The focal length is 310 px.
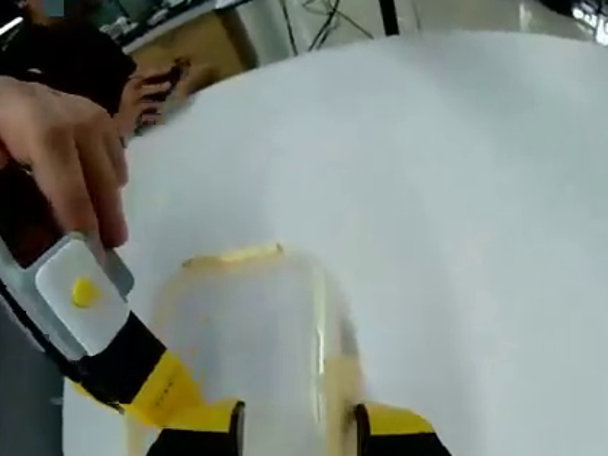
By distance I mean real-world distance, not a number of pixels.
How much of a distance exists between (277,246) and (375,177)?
102mm

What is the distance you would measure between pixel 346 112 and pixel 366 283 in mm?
205

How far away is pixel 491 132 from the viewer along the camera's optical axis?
25.9 centimetres

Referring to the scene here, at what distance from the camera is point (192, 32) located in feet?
4.417

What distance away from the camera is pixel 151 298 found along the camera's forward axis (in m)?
0.256

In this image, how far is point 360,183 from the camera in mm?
262

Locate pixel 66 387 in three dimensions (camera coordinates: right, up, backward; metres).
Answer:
(-0.261, -0.163, -0.227)

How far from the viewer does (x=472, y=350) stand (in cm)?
16.3

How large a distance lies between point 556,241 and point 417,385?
15.8 centimetres

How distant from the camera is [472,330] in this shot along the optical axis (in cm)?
17.0

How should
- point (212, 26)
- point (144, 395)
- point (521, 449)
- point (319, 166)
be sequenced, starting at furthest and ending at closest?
point (212, 26), point (319, 166), point (521, 449), point (144, 395)

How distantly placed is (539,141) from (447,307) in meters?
0.212

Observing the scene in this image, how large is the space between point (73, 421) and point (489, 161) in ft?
1.579

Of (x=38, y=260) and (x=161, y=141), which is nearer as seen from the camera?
(x=38, y=260)

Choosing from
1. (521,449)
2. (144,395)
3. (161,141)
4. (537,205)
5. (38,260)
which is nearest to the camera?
(38,260)

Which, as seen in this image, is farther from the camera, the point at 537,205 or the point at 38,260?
the point at 537,205

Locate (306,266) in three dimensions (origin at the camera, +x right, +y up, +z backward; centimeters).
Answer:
(0.2, -2.9, -23.1)

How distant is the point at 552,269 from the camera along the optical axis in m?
0.173

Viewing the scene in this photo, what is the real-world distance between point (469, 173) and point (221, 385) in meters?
0.263

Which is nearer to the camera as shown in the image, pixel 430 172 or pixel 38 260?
pixel 38 260

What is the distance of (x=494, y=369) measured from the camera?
0.498ft

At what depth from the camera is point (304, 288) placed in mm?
221

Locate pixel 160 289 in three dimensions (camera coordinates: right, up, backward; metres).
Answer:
(-0.133, -0.054, -0.259)
